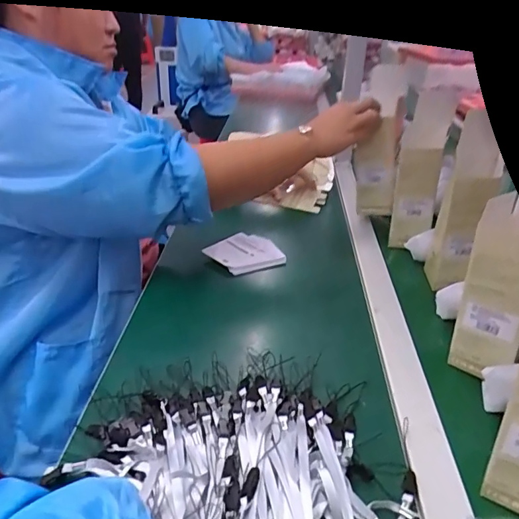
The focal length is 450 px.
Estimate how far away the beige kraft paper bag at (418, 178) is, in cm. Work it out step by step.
Endpoints: (436, 89), (402, 247)
True size ~ 25.1 cm
Size in pixels = sqrt((436 - 402)**2 + (247 - 89)**2) = 162 px
Depth = focal length * true size / size in pixels = 450 * 25.1 / 162 = 69.7 cm
